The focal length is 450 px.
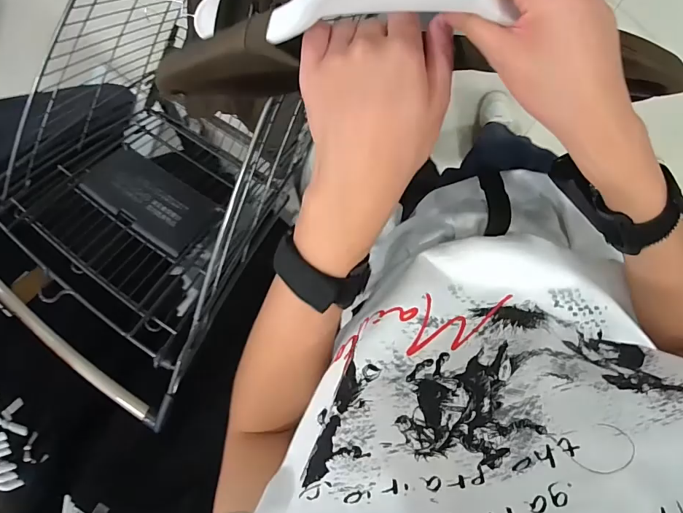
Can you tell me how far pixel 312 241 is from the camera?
0.882ft

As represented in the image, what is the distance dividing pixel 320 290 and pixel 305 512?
5.19 inches

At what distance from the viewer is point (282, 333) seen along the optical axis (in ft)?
1.01

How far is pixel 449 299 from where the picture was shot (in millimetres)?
306

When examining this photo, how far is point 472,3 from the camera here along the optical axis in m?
0.18

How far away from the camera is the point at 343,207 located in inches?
10.05

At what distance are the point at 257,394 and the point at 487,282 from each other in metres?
0.19

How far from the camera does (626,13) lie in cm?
100.4

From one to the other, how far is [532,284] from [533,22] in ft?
0.60

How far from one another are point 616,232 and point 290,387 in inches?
9.68

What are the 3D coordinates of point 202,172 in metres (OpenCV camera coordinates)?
(-0.297, -0.169, 0.900)

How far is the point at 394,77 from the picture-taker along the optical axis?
230 millimetres

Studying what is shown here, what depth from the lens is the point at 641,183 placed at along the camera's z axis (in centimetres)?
20.8

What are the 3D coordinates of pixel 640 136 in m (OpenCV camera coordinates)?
(0.168, -0.067, 0.206)

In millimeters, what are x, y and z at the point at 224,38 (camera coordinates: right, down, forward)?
(-84, -143, 269)

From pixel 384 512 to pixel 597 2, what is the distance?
27.5 cm

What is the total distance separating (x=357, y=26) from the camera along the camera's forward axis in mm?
259
